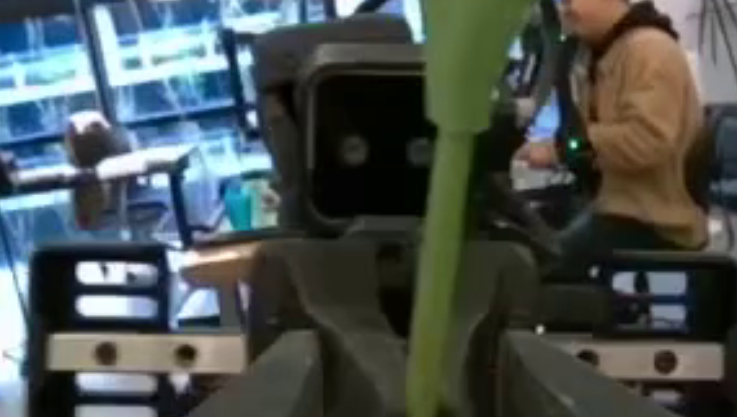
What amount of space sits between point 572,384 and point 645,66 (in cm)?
209.3

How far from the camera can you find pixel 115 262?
0.20 m

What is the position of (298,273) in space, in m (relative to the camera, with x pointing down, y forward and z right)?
(0.015, 0.190, -0.016)

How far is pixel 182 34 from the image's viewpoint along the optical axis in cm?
447.6

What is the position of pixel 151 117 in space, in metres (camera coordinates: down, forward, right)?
(-0.487, 4.493, -1.180)

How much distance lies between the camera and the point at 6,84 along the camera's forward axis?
4299 millimetres

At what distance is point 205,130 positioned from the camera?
453.3cm

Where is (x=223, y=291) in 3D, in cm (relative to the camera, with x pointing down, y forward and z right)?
(19.7, 197.2, -34.6)

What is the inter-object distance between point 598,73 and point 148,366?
6.671 feet

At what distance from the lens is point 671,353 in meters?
0.21

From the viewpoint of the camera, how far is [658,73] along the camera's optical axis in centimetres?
204.9

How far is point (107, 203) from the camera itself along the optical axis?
4091 mm

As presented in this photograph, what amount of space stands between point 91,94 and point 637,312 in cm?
454.7

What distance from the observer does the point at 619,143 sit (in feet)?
6.74

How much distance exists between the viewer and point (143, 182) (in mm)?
4108
